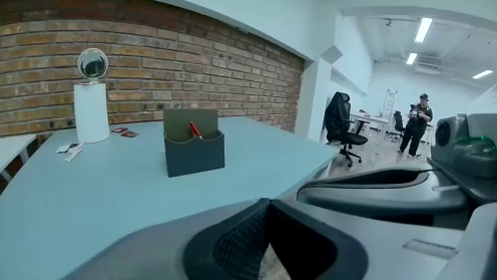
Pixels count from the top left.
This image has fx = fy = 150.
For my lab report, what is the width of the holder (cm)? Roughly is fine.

The estimated width of the holder is 15cm.

